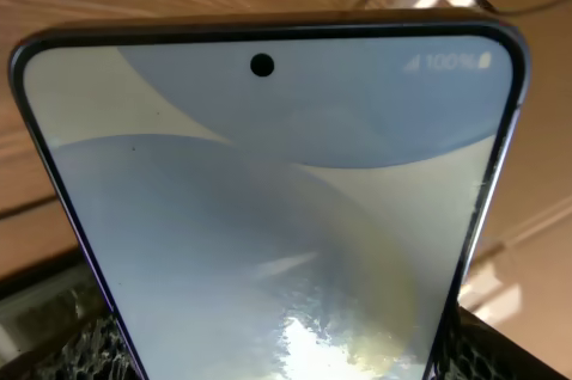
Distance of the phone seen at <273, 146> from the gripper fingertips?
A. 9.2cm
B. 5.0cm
B. 5.0cm
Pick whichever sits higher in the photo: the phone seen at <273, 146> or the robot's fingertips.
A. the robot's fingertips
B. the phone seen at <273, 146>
B. the phone seen at <273, 146>
